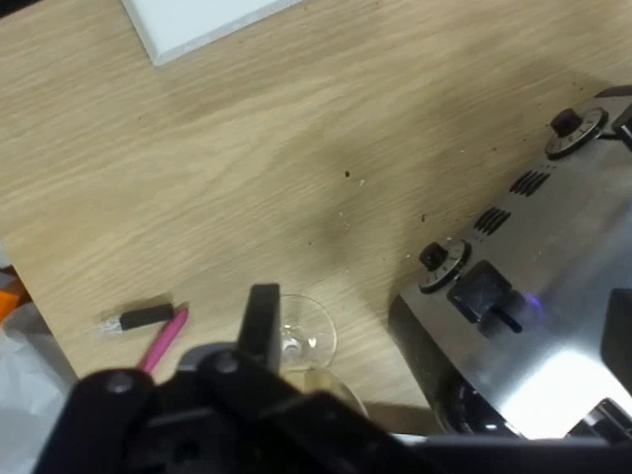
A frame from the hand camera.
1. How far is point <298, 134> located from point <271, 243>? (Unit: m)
0.089 m
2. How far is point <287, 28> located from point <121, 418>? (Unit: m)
0.404 m
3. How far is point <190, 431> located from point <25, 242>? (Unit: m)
0.406 m
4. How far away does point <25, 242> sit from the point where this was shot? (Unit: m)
0.466 m
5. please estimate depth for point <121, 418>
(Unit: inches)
3.9 in
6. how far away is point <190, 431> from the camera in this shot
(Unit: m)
0.113 m
